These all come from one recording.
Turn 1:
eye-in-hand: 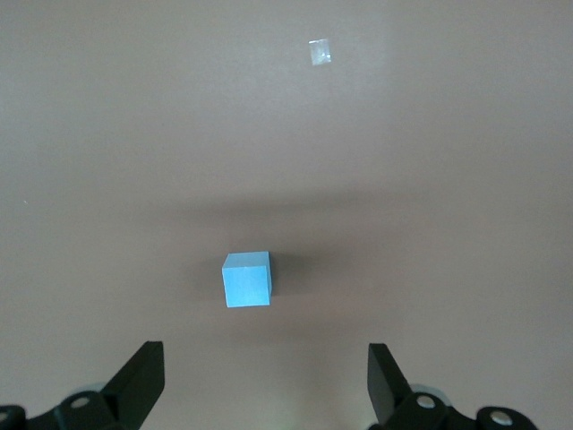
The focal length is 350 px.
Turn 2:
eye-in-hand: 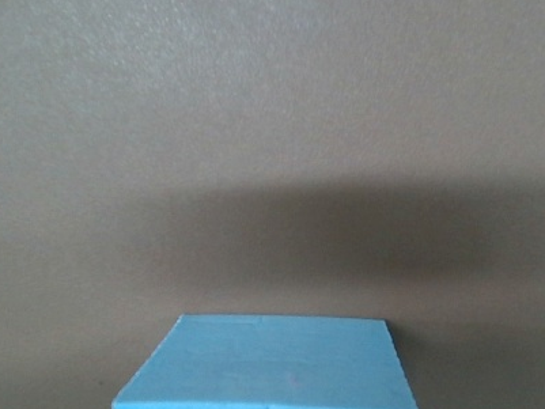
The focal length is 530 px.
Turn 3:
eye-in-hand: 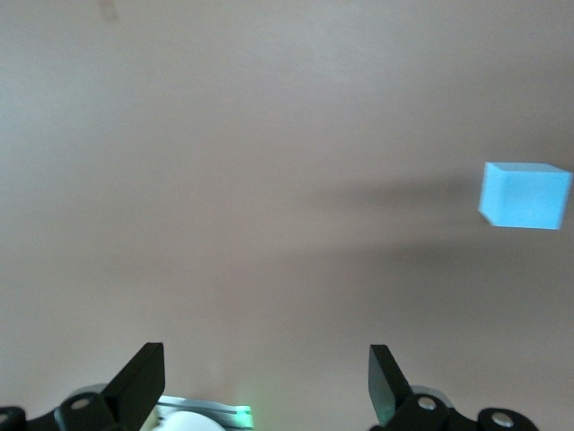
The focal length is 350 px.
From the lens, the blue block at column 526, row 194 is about 36 cm away.
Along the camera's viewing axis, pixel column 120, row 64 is 46 cm out.
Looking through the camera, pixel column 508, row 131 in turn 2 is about 14 cm away.
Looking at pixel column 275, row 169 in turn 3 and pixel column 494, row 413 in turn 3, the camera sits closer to pixel column 494, row 413 in turn 3.
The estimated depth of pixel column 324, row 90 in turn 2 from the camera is 14 cm.
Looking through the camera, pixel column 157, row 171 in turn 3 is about 50 cm away.
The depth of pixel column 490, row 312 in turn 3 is 46 cm.
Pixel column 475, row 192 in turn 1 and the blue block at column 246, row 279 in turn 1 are 35 cm apart.
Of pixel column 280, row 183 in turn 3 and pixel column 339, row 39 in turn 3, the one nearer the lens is pixel column 339, row 39 in turn 3.
